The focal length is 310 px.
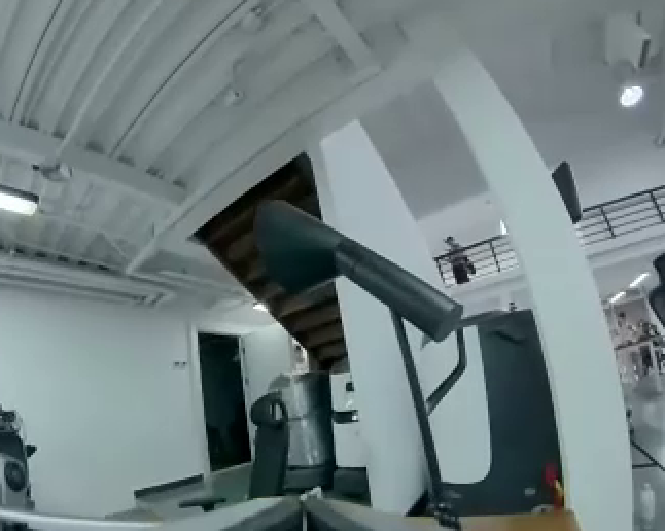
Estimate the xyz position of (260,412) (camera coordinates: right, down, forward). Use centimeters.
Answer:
(-32.8, 66.4, 128.0)

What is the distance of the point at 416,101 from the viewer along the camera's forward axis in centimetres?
384.7

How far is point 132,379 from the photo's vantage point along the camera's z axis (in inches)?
118.61

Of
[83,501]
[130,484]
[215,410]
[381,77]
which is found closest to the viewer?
[381,77]

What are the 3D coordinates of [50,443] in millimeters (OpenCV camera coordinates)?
(-2782, 1583, 1992)

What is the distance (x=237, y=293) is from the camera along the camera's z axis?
13.192 ft

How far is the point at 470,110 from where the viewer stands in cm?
131.6

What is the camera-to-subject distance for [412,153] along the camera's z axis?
466.5cm

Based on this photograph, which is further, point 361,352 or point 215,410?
point 215,410

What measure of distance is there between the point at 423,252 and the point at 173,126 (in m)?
3.06

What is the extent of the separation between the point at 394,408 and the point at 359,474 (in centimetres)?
76.6

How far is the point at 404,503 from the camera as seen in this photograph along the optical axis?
1.33m

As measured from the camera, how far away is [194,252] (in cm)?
299.2

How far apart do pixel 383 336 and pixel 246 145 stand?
1564mm

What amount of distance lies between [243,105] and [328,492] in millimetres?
2860

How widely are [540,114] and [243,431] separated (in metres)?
6.21

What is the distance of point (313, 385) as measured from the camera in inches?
100.90

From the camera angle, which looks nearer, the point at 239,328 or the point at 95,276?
the point at 95,276

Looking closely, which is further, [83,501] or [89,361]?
[89,361]

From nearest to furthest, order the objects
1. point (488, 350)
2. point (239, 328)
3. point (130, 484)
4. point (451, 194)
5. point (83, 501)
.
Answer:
point (488, 350)
point (83, 501)
point (130, 484)
point (239, 328)
point (451, 194)

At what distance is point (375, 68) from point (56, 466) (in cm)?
415.1

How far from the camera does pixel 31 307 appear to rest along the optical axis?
8.044 ft

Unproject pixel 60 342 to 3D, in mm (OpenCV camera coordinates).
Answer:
(-2891, 666, 2545)
